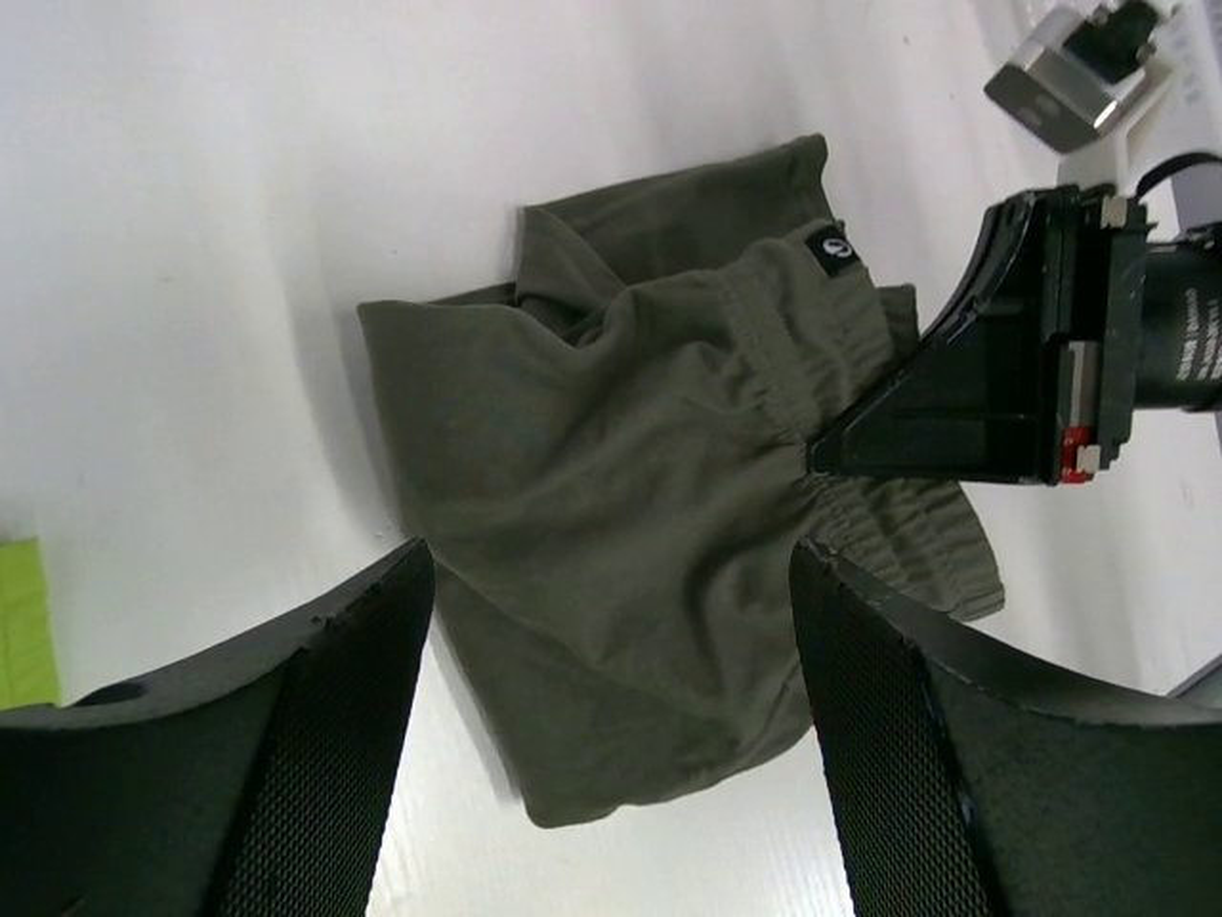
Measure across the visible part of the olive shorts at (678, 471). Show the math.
Real span ≈ 25.9 cm
Endpoints: (594, 191), (766, 761)
Apparent span = sqrt((766 - 594)^2 + (761 - 191)^2) = 595 px
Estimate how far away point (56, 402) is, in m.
0.244
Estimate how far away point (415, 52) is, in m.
0.308
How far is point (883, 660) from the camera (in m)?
0.097
